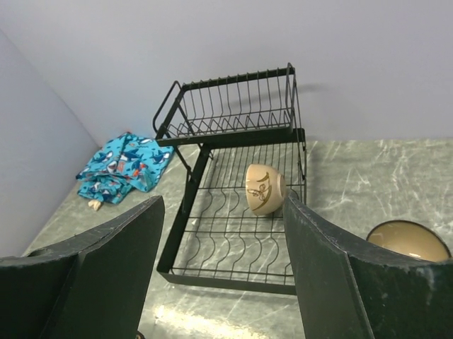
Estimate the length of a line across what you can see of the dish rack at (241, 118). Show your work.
Real size: about 45.7 cm
Edges: (227, 76), (234, 289)
Size in pixels = sqrt((234 - 227)^2 + (289 - 76)^2) = 213 px
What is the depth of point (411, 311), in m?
0.05
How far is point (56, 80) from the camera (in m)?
0.89
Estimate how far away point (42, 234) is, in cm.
83.0
